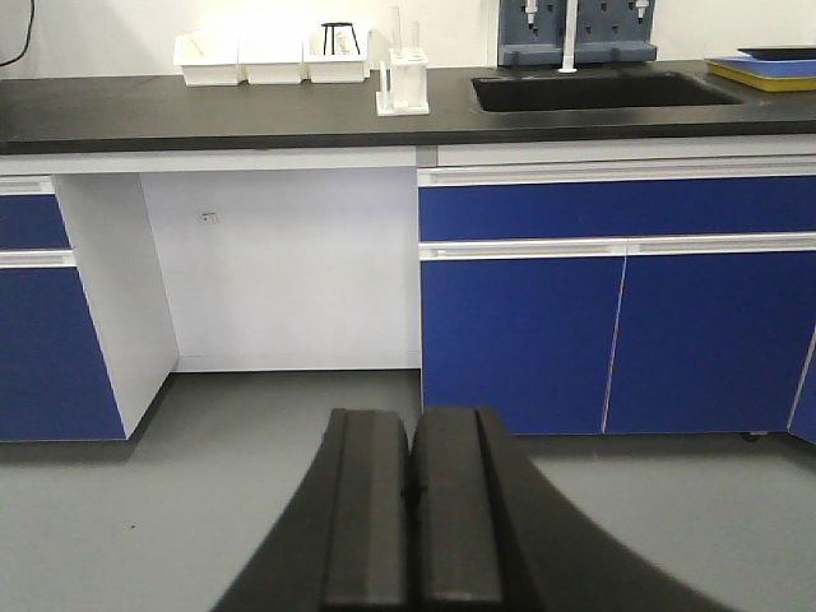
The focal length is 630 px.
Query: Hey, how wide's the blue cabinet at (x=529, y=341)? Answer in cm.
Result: 37.8 cm
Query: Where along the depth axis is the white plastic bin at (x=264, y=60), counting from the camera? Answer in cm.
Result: 153.9 cm
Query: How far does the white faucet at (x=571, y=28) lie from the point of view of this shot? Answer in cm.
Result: 155.3 cm
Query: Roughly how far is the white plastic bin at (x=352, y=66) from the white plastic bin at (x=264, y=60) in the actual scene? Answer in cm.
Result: 21.3 cm
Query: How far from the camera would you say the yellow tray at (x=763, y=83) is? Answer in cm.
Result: 128.4 cm
